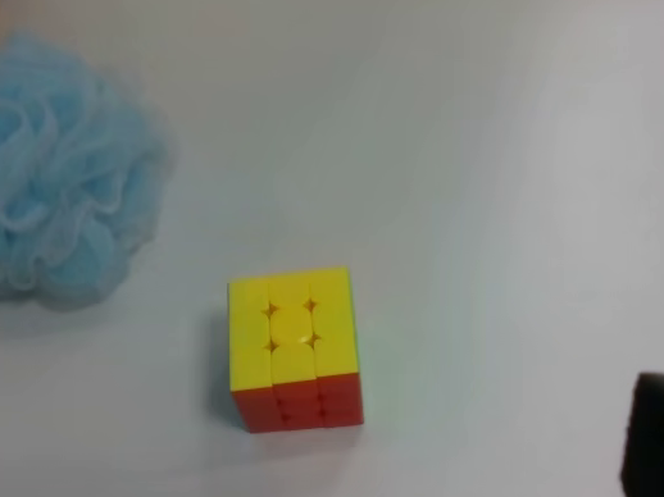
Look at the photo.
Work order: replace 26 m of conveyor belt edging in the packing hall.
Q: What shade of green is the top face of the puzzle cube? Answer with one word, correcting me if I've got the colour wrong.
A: Yellow
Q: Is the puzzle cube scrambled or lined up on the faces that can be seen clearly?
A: The clearly visible faces are lined up, each in a single colour.
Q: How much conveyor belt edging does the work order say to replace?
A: 26 m
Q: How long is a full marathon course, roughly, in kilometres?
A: About 42 kilometres
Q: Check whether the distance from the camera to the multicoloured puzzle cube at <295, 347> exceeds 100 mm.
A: yes
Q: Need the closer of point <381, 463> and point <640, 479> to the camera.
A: point <640, 479>
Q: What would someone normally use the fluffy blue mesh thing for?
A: Washing the body
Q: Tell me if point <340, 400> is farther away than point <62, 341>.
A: no
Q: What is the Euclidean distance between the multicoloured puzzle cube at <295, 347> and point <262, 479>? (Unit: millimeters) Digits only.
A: 53
